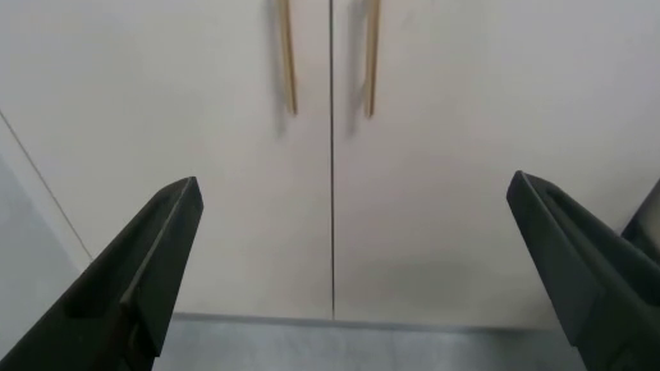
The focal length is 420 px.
The white cupboard doors at (455, 126) lies at roughly 43.6 centimeters from the camera.
Of the point at (297, 39) and the point at (417, 319), the shallower in depth is the point at (297, 39).
The range from the camera to the point at (122, 136) is 46.7 centimeters.
Relative to the camera, the point at (656, 78) sits at a depth of 39.6 centimeters.
From the lens, the point at (265, 178) is about 49.4 centimeters away.
Between the white cupboard doors at (455, 126) and the point at (242, 216), the distance is 28.3 centimeters.
